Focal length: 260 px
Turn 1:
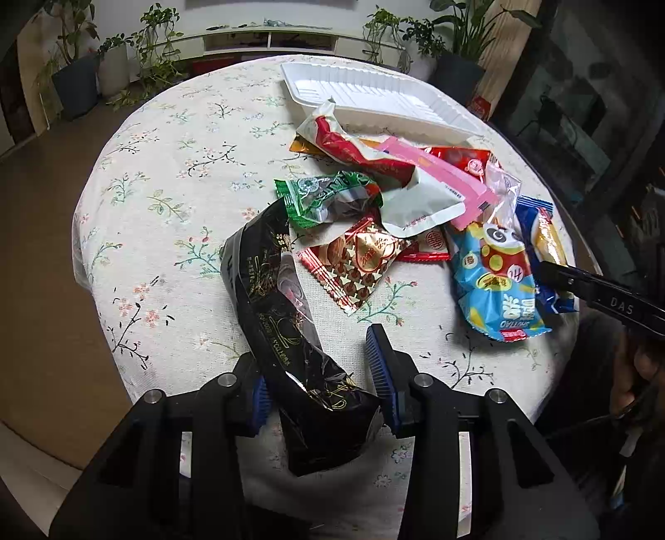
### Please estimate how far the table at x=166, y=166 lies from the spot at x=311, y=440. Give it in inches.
The distance of the table at x=166, y=166 from the spot at x=311, y=440 is about 9.1 in.

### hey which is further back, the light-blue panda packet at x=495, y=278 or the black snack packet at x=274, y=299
Of the light-blue panda packet at x=495, y=278 and the black snack packet at x=274, y=299, the one farther from the camera is the light-blue panda packet.

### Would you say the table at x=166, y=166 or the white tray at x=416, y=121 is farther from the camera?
Between the white tray at x=416, y=121 and the table at x=166, y=166, the one that lies farther from the camera is the white tray.

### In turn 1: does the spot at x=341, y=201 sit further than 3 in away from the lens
Yep

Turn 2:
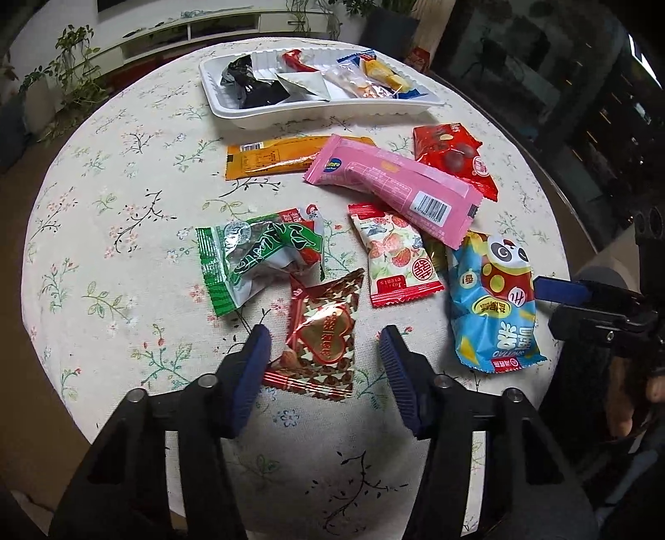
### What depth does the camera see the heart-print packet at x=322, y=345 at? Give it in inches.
The heart-print packet at x=322, y=345 has a depth from the camera of 4.3 in.

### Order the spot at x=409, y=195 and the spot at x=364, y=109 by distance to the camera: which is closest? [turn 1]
For the spot at x=409, y=195 versus the spot at x=364, y=109, closer to the camera is the spot at x=409, y=195.

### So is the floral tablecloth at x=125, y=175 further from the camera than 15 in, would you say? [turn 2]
Nope

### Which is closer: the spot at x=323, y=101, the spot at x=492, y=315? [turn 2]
Comparing how far the spot at x=323, y=101 and the spot at x=492, y=315 are from the camera, the nearer is the spot at x=492, y=315.

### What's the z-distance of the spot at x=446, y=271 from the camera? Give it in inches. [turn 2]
The spot at x=446, y=271 is at a depth of 6.3 in.

